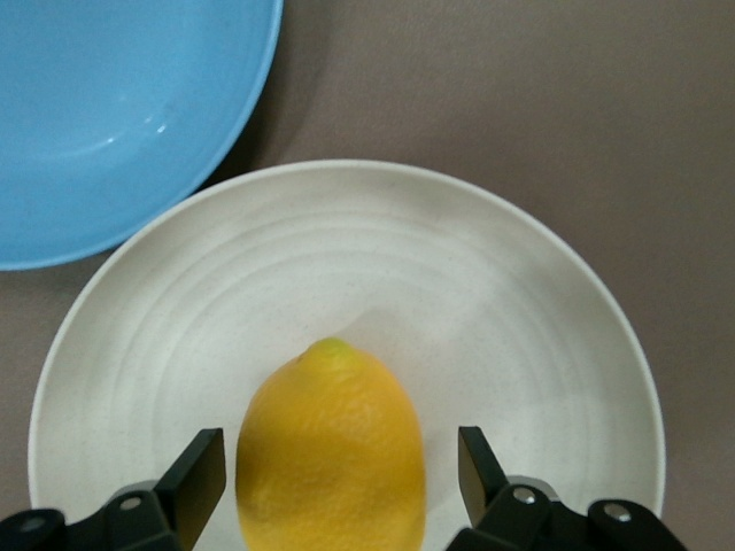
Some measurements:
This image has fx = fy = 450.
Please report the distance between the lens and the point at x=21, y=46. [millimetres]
Roughly 163 millimetres.
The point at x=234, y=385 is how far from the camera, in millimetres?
Maybe 178 millimetres.
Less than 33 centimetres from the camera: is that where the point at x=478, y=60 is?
Yep
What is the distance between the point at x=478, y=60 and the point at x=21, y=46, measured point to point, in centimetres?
~17.1 centimetres
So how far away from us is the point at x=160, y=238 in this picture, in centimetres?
Estimated at 14.8 centimetres.
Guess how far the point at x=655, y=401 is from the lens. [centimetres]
Its depth is about 15.5 centimetres.
